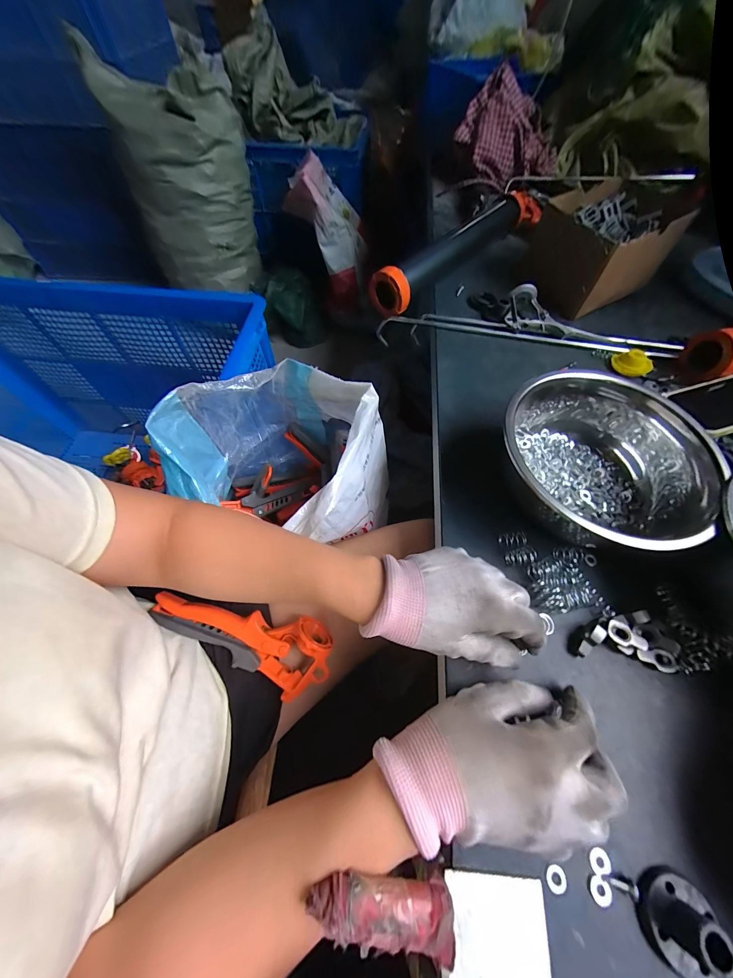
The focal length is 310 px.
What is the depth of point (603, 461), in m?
0.263
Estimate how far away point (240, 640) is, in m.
0.320
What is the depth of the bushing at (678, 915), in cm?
18.0
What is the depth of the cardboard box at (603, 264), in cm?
48.2
